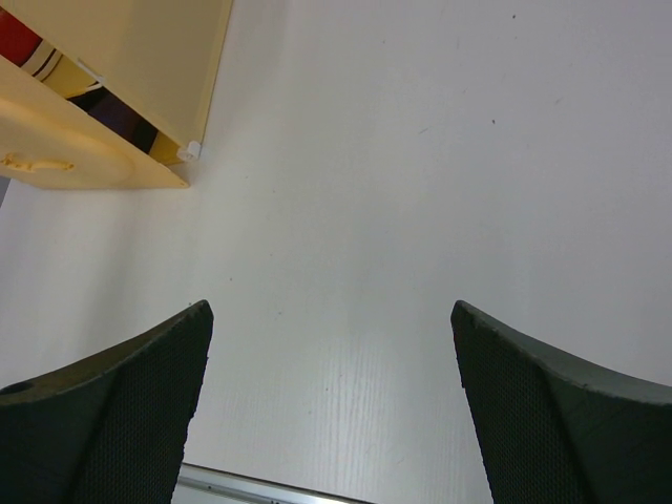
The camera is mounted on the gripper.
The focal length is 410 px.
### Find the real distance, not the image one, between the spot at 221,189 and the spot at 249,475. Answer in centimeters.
Approx. 34.3 centimetres

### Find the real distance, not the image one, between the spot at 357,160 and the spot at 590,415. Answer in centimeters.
Approx. 43.3 centimetres

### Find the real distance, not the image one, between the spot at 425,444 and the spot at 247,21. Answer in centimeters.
Approx. 63.6 centimetres

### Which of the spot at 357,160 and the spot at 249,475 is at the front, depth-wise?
The spot at 249,475

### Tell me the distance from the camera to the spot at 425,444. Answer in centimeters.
Approx. 36.0 centimetres

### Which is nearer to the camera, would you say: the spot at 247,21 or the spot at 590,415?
The spot at 590,415

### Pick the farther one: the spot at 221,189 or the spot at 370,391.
The spot at 221,189

